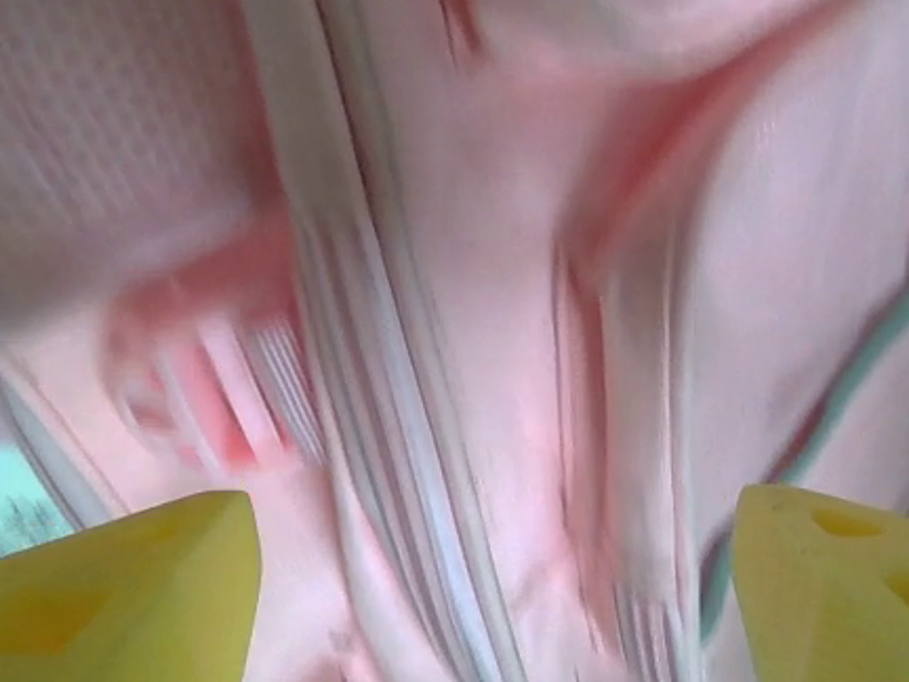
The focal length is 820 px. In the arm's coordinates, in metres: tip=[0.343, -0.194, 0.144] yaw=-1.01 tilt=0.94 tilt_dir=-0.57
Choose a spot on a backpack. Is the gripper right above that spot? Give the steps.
Backpack: pixel (413, 129)
Where the gripper would land: (234, 428)
Gap right in the image ~ 0.008 m
Gap up in the image ~ 0.045 m
Image right, in the arm's axes = (cos(yaw), sin(yaw)) = (cos(-1.01), sin(-1.01)) = (0.532, -0.847)
Image up, in the arm's axes = (-sin(yaw), cos(yaw)) = (0.847, 0.532)
Move = gap right * image right + gap up * image up = 0.008 * (0.532, -0.847) + 0.045 * (0.847, 0.532) = (0.042, 0.017) m
New position = tip + move = (0.343, -0.194) + (0.042, 0.017) = (0.385, -0.177) m
Distance to move = sqrt(0.042**2 + 0.017**2) = 0.045 m
Lined up (within 0.02 m)? 0.045 >= 0.02, so no
